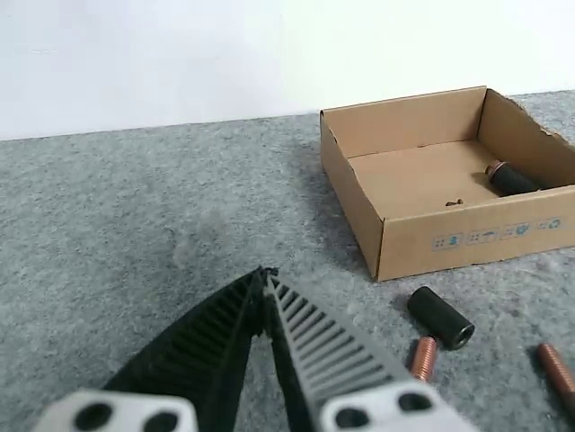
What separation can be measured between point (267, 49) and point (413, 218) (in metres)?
0.26

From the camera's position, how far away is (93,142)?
0.43 m

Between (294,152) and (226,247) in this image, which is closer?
(226,247)

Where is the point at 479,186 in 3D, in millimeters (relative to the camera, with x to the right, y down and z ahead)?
(151, -24, 321)

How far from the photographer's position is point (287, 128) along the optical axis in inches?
16.65

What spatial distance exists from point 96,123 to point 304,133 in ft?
0.75

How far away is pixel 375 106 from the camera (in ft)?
1.11

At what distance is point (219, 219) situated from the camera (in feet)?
1.04

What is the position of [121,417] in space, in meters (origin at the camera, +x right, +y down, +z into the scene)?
(-0.029, 0.034, 0.070)

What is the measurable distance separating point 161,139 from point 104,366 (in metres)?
0.26

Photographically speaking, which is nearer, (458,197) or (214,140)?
(458,197)

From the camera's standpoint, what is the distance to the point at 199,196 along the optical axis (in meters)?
0.34

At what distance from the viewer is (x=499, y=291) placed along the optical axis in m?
0.24

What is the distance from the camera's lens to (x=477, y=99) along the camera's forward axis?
1.156 feet

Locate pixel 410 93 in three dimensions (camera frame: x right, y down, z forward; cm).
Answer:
(13.1, -13.3, 43.8)

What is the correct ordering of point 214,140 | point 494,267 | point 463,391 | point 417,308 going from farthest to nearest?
point 214,140, point 494,267, point 417,308, point 463,391

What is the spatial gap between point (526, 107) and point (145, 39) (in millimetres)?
387

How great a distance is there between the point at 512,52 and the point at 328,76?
0.622ft

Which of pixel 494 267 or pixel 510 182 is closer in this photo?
pixel 494 267

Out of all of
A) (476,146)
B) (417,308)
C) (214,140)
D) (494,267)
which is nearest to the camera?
(417,308)

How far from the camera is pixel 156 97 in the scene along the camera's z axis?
43.1cm

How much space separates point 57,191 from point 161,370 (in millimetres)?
336

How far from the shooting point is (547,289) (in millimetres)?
243
